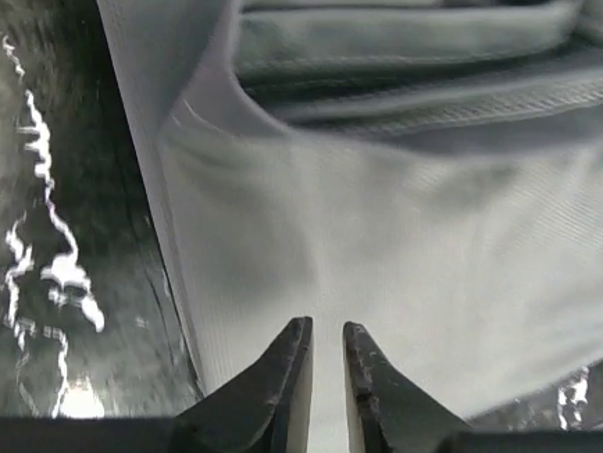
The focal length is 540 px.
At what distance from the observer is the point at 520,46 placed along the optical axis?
5.99 inches

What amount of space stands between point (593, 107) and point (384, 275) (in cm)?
8.4

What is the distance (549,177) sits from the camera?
17.9cm

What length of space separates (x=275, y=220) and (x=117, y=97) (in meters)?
0.05

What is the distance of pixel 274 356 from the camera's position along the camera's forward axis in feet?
0.36

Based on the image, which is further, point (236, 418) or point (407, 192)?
point (407, 192)

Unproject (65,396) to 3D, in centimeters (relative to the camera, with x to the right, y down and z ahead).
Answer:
(-7.4, 5.4, 17.1)

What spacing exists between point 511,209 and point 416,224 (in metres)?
0.04

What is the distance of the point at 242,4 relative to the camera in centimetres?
13.0

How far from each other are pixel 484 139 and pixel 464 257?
0.159ft

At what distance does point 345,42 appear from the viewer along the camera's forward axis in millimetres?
140

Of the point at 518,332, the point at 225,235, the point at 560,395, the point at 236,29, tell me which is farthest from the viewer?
the point at 560,395

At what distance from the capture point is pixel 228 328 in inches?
6.78

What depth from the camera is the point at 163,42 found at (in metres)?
0.13

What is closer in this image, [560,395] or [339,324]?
[339,324]

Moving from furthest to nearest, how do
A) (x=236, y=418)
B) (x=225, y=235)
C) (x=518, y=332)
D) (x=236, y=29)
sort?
(x=518, y=332)
(x=225, y=235)
(x=236, y=29)
(x=236, y=418)

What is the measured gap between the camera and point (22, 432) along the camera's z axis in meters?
0.03

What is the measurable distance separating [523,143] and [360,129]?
5.1 cm

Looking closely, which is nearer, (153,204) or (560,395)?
(153,204)

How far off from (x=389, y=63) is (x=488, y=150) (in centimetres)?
3.8

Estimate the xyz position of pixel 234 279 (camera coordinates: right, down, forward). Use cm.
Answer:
(-2.0, 1.6, 16.3)

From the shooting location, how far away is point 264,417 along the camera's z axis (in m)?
0.08

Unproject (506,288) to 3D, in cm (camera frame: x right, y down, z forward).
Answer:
(8.0, 2.4, 20.5)
